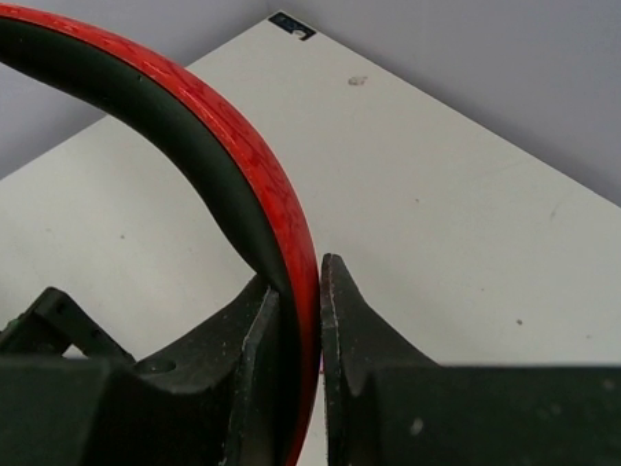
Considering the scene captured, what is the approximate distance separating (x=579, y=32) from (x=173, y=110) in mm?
609

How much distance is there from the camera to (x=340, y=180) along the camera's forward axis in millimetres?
765

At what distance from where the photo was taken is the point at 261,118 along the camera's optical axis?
2.824 feet

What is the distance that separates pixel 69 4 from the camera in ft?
2.631

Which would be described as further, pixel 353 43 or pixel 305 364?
pixel 353 43

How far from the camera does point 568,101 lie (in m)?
0.651

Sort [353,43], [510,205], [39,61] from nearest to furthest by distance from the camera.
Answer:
[39,61] < [510,205] < [353,43]

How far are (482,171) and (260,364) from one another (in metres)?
0.705

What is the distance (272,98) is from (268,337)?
82.5 cm

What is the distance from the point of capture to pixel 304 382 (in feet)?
0.388

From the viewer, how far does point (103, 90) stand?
0.112 metres

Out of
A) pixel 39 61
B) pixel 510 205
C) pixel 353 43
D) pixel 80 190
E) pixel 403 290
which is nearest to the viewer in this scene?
pixel 39 61

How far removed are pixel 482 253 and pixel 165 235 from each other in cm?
42.5

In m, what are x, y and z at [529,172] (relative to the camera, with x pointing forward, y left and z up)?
(0.727, -0.303, 0.084)

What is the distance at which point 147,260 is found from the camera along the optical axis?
0.733 meters

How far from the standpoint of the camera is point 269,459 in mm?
105

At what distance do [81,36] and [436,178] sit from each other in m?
0.672

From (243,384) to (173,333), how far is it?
0.618 metres

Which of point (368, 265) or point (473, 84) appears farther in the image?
point (473, 84)

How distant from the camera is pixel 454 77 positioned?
789 millimetres

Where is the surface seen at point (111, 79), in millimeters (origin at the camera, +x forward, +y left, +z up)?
(111, 41, 32)

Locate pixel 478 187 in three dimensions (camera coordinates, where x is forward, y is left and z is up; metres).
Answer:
(0.724, -0.230, 0.062)
